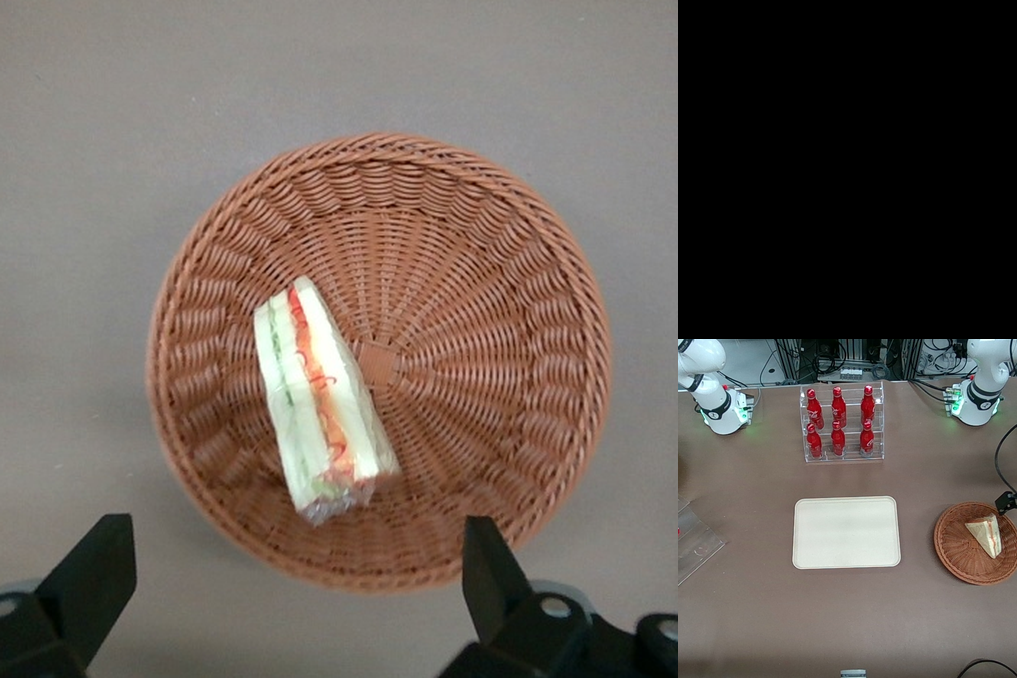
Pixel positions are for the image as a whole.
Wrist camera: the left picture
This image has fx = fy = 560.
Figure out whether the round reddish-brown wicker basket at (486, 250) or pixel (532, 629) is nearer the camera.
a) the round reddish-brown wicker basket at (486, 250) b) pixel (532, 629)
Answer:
b
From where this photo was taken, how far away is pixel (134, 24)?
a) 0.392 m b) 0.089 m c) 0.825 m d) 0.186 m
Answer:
a
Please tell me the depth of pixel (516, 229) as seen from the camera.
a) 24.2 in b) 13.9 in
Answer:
b
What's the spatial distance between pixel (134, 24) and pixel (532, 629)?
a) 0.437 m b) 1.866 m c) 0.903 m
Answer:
a
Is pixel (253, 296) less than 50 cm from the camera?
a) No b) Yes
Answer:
b
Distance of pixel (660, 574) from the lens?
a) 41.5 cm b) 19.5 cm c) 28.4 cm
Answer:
a
